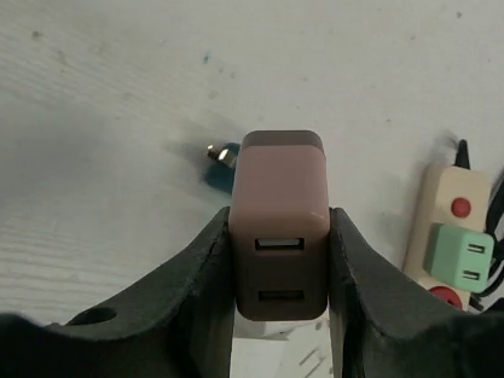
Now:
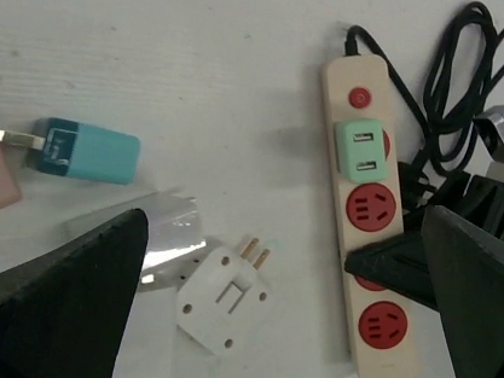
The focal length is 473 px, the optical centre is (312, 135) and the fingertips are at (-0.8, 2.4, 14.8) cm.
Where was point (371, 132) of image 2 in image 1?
[484, 246]
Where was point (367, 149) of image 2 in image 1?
[477, 260]
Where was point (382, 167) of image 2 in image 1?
[483, 280]
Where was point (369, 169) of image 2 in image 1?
[471, 279]
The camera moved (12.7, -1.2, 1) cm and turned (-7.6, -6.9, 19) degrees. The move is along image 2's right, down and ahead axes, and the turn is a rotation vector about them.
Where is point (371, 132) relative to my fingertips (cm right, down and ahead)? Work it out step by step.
In image 1: (484, 246)
Lens distortion: small
Without the rotation = (484, 246) rotated by (7.6, 6.9, -19) degrees = (566, 113)
Disparity in x = 566 - 371 = 195 px
Pixels from centre = 566 - 312 = 254 px
Depth = (focal length * move right - pixels from centre * move ahead) / disparity = (473 * 12.7 - 254 * 1) / 195 = (6007.1 - 254) / 195 = 5753.1 / 195 = 29.5 cm
Right of the camera = (x - centre x) * depth / focal length = (371 - 312) * 29.5 / 473 = 3.7 cm
Down from the camera = (y - centre y) * depth / focal length = (132 - 135) * 29.5 / 473 = -0.2 cm
From the fingertips = (right, down, depth) - fingertips = (3.7, -0.2, 29.5) - (-0.8, 2.4, 14.8) = (4.5, -2.6, 14.7) cm
Between the fingers? no
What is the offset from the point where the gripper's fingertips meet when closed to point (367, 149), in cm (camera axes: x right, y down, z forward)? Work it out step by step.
In image 1: (477, 260)
Lens distortion: small
Without the rotation = (477, 260) rotated by (7.6, 6.9, -19) degrees = (563, 129)
Disparity in x = 563 - 367 = 196 px
Pixels from centre = 563 - 312 = 251 px
Depth = (focal length * move right - pixels from centre * move ahead) / disparity = (473 * 12.7 - 251 * 1) / 196 = (6007.1 - 251) / 196 = 5756.1 / 196 = 29.4 cm
Right of the camera = (x - centre x) * depth / focal length = (367 - 312) * 29.4 / 473 = 3.4 cm
Down from the camera = (y - centre y) * depth / focal length = (149 - 135) * 29.4 / 473 = 0.9 cm
From the fingertips = (right, down, depth) - fingertips = (3.4, 0.9, 29.4) - (-0.8, 2.4, 14.8) = (4.2, -1.5, 14.6) cm
Between the fingers? no
